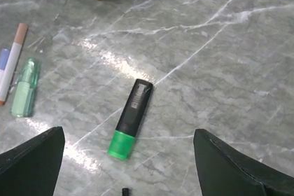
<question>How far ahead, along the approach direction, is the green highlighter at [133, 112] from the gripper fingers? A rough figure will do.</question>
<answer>132 millimetres from the fingertips.</answer>
